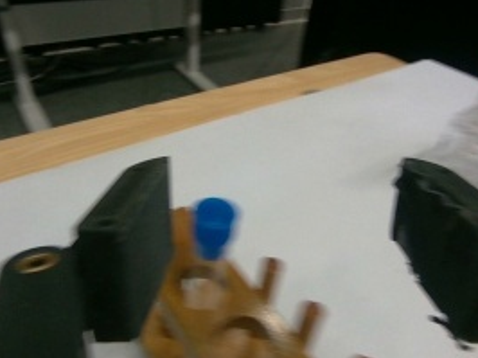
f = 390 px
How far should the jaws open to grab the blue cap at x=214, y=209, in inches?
Close to 0.5 inches.

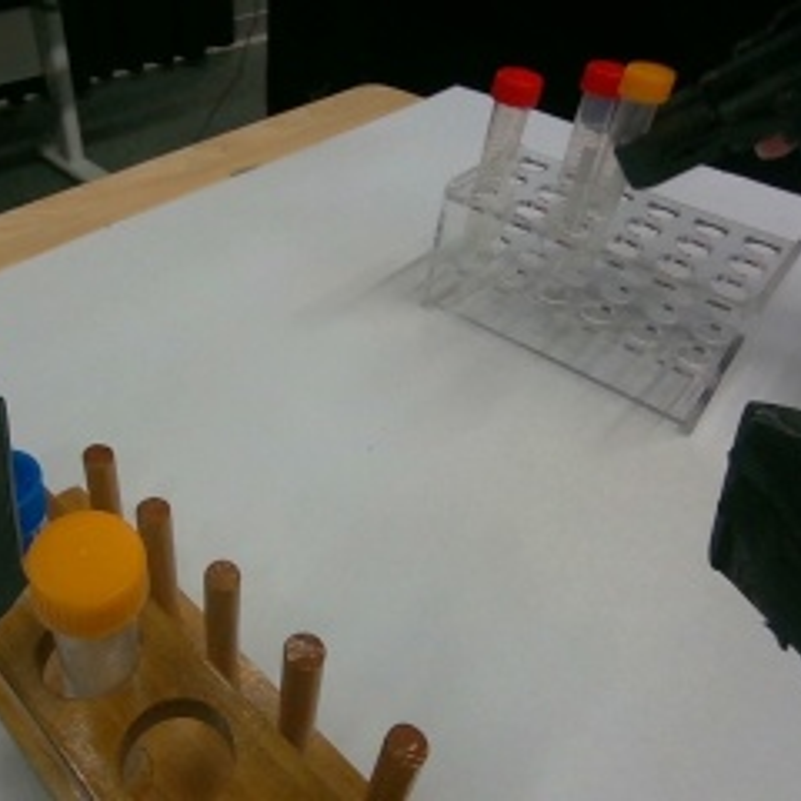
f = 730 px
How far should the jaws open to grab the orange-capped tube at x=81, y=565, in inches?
Close to 0.8 inches.

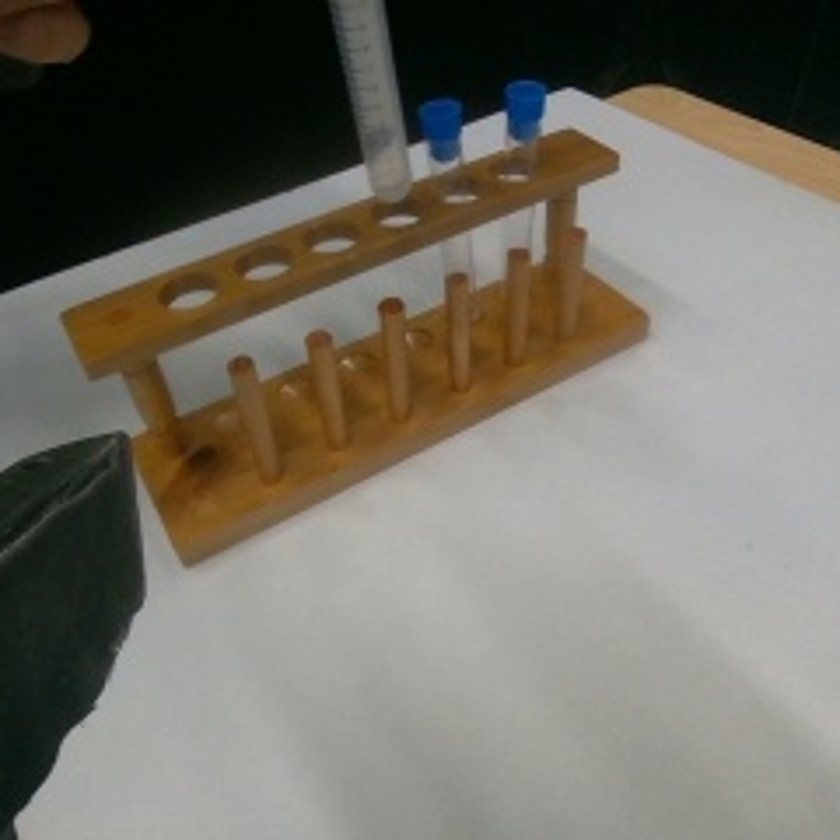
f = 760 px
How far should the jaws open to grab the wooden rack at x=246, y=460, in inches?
Close to 4.1 inches.

